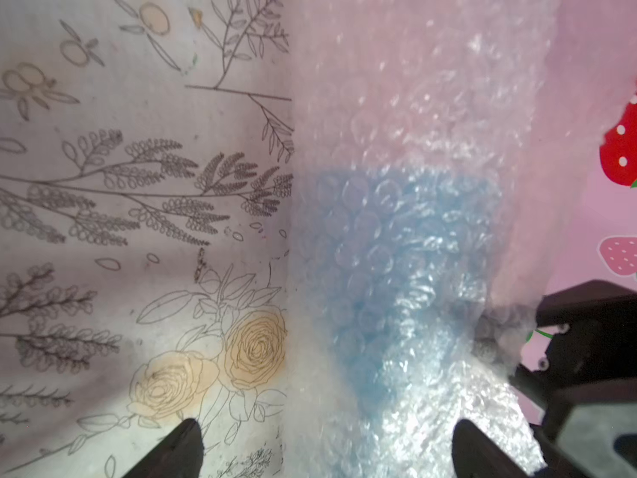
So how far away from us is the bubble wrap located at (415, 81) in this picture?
about 8.2 cm

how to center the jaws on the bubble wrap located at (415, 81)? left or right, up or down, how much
2.4 cm right; 9.5 cm up

